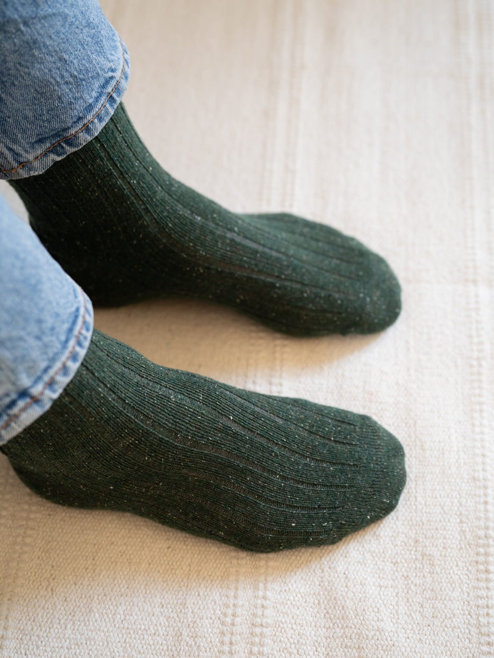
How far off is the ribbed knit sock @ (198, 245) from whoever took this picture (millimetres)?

~545 mm.

